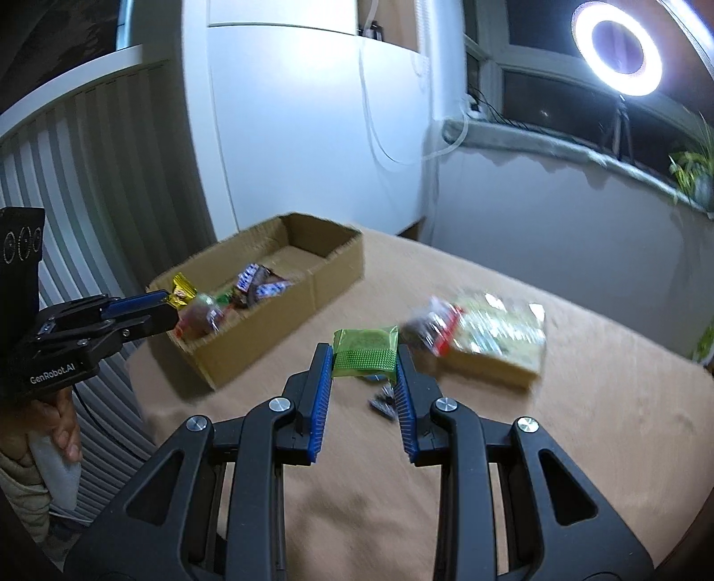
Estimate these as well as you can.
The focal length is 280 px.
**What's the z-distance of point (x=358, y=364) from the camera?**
About 0.108m

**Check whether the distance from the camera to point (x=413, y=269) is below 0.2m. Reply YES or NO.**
NO

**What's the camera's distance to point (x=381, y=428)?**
About 0.203m

